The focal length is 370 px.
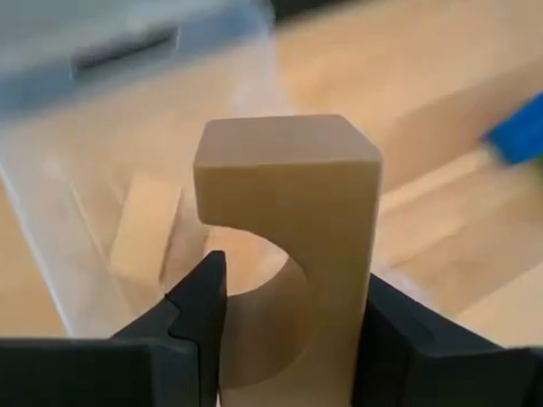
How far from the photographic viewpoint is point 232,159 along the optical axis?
0.207ft

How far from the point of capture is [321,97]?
27.8 cm

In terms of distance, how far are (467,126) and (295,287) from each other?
27.4 cm

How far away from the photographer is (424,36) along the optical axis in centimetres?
31.3

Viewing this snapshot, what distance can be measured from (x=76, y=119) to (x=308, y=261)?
216 mm

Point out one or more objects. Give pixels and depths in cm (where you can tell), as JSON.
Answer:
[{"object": "clear bin", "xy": [93, 135]}, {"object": "arched cutout", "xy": [287, 215], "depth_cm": 6.5}]

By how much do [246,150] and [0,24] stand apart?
27.6 centimetres

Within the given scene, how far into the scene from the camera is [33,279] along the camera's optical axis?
0.651 feet

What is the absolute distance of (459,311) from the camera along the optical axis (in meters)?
0.259

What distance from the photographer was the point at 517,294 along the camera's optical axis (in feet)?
0.892

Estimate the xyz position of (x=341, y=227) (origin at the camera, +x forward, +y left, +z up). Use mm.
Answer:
(67, -12, -4)

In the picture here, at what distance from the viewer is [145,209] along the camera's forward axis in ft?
0.719

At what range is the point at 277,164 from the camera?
2.41 inches

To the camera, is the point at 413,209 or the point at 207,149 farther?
the point at 413,209

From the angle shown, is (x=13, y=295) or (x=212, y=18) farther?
(x=212, y=18)

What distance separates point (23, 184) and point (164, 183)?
0.278 feet

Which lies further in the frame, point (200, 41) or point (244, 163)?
point (200, 41)

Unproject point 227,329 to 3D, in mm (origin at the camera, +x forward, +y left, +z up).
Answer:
(90, 11, -32)
